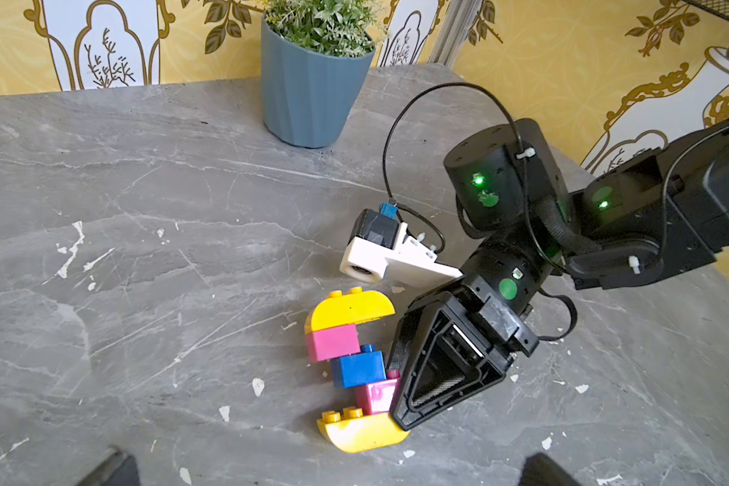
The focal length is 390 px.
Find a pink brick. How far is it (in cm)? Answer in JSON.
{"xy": [332, 342], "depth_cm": 25.9}
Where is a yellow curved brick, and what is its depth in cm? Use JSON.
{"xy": [356, 308], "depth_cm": 26.4}
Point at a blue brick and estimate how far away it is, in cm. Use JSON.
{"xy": [360, 369], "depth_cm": 25.8}
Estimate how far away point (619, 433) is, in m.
0.348
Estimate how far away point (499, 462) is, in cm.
30.5
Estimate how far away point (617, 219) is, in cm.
26.8
